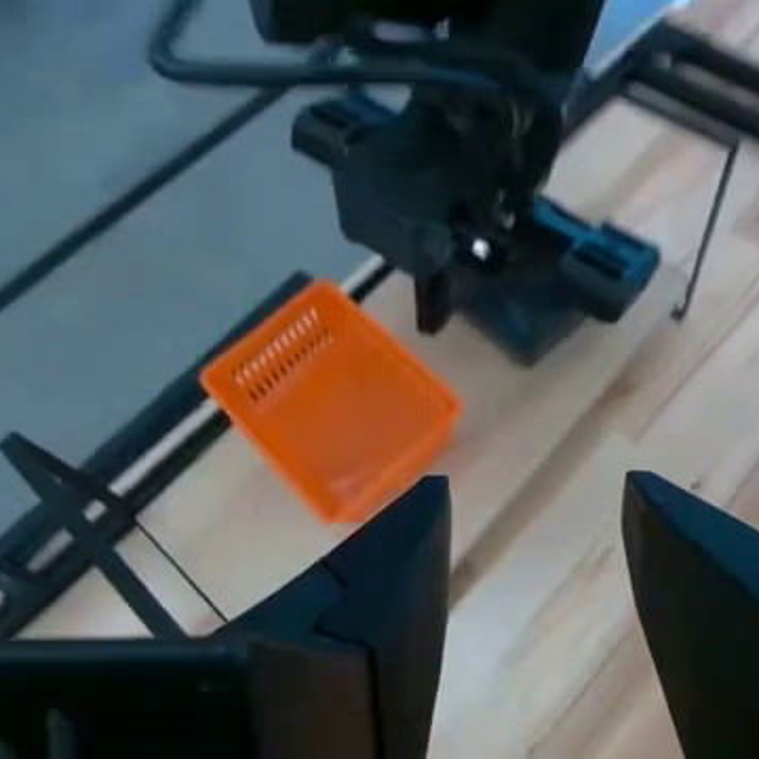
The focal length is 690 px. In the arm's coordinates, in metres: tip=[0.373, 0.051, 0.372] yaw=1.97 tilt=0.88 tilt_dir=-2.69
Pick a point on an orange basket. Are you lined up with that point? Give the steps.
Orange basket: pixel (327, 393)
Spot straight below the gripper: (531, 715)
Offset right in the picture ≈ -0.147 m
Offset up in the picture ≈ 0.223 m
Picture right, in the arm's axes = (cos(yaw), sin(yaw)) = (cos(1.97), sin(1.97)) = (-0.389, 0.921)
Picture up, in the arm's axes = (-sin(yaw), cos(yaw)) = (-0.921, -0.389)
Move = offset right · picture right + offset up · picture up = -0.147 · (-0.389, 0.921) + 0.223 · (-0.921, -0.389) = (-0.148, -0.222) m
Goal = tip + move = (0.373, 0.051) + (-0.148, -0.222) = (0.225, -0.171) m
Distance to move = √((-0.148)² + (-0.222)²) = 0.267 m
Lined up (within 0.02 m)? 0.267 ≥ 0.02, so no
